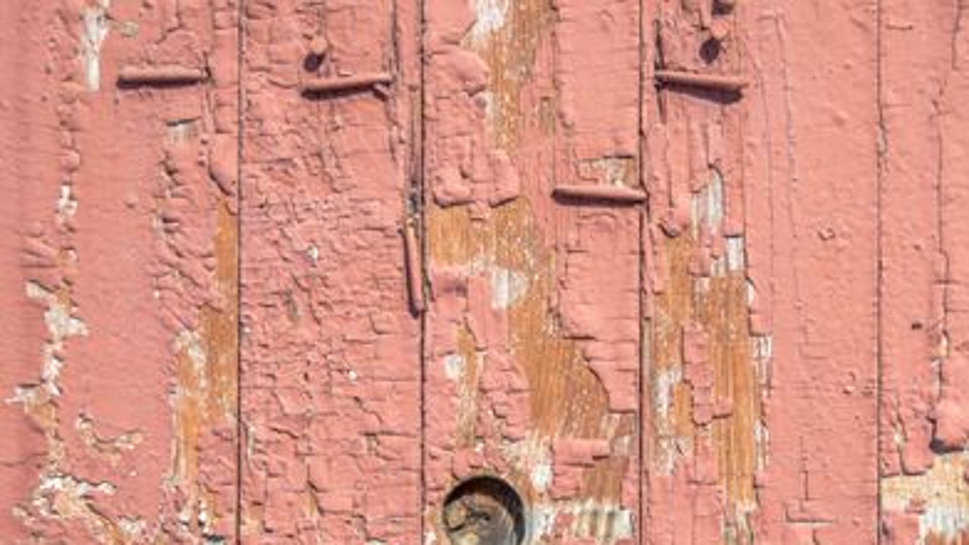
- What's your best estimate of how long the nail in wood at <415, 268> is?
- around 4 centimetres
